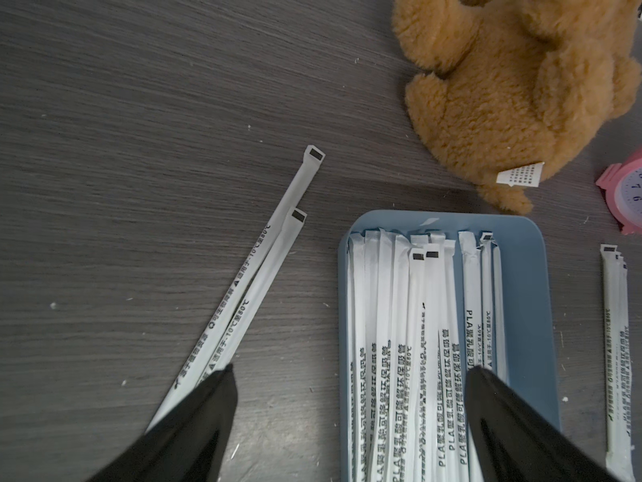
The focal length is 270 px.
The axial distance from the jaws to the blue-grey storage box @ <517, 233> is 6 in.
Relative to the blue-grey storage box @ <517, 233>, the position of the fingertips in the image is lower.
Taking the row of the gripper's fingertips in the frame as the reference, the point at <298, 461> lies below it.
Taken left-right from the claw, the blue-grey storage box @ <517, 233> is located 6 in to the right.
